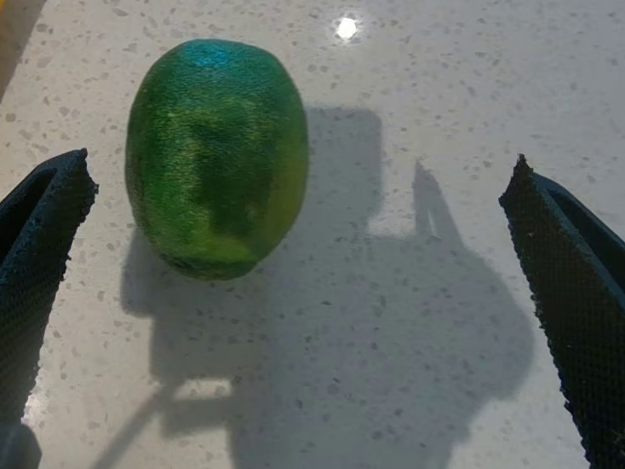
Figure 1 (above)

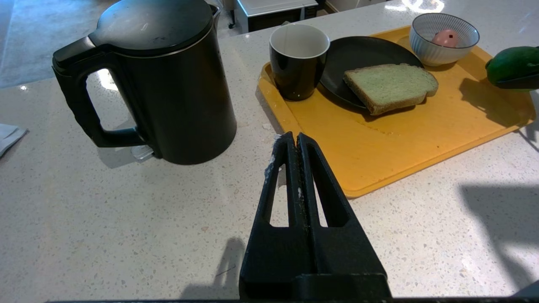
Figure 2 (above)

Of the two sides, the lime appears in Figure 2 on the right.
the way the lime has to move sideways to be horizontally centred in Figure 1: right.
